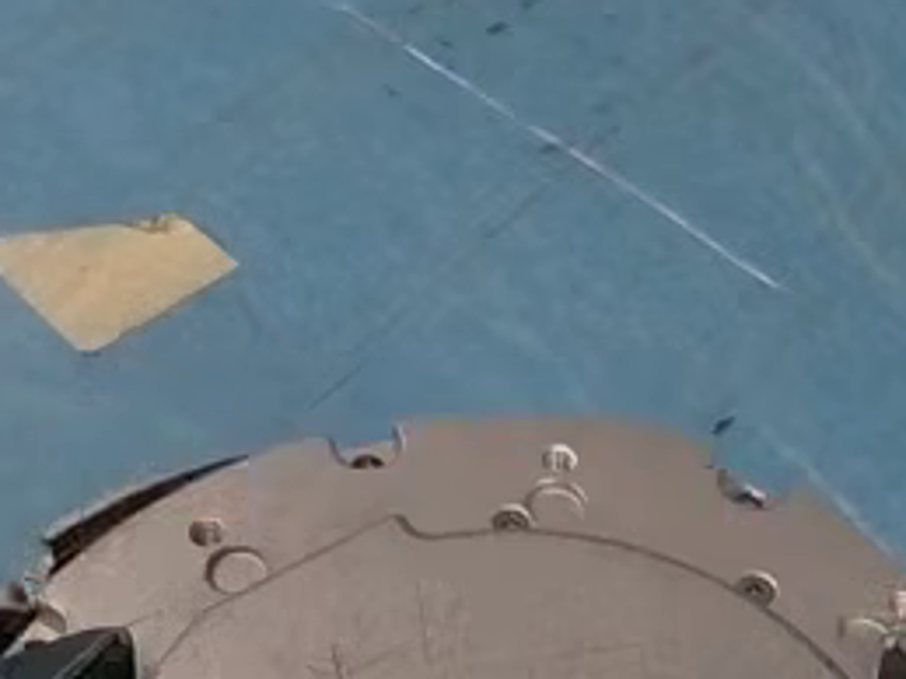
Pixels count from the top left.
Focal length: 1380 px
(1) What's the biggest dimension of the small pale scrap seen at column 99, row 281?
[a] 28 millimetres [b] 43 millimetres
Solution: a
